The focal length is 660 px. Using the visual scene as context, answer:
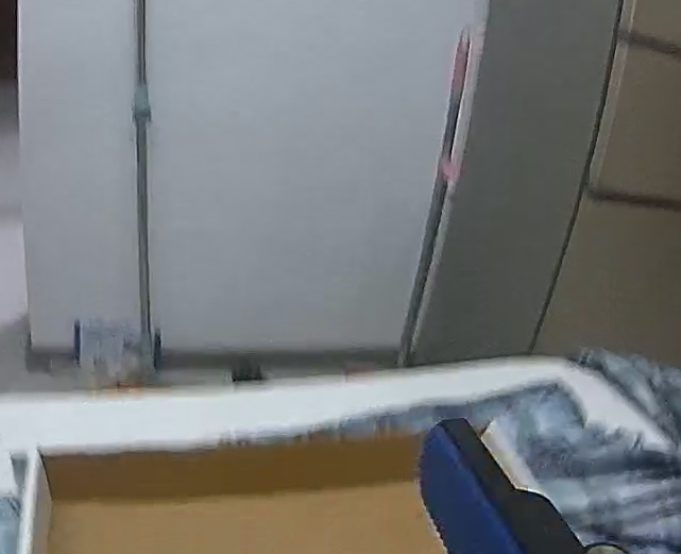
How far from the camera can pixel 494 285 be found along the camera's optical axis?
1.31 m

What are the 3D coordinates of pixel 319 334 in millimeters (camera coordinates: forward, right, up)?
(1614, -51, -141)

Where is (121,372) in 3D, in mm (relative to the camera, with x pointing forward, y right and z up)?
(1474, -512, -231)

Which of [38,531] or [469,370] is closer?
[38,531]

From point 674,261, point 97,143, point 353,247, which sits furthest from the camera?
point 353,247

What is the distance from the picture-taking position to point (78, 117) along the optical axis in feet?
3.94

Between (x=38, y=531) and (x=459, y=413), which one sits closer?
(x=38, y=531)

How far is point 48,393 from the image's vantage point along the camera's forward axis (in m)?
1.44

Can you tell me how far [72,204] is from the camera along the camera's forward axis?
1291mm

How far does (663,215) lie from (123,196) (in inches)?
41.90

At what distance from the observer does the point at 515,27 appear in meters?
1.19

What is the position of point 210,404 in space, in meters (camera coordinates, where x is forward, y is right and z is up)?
(0.399, -0.080, -0.081)

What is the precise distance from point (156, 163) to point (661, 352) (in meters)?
1.12

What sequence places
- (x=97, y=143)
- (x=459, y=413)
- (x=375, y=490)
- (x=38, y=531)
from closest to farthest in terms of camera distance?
(x=38, y=531)
(x=375, y=490)
(x=459, y=413)
(x=97, y=143)

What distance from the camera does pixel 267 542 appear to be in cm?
30.3

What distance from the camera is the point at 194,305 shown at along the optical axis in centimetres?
148.7

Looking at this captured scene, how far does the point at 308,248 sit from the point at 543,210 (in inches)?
22.18

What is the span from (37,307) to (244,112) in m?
0.66

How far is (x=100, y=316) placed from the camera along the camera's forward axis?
1.44m

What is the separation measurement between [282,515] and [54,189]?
1.14m

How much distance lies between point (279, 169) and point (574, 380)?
0.98m

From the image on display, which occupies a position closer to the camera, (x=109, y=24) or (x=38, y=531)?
(x=38, y=531)

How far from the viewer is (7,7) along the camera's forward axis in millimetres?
3208
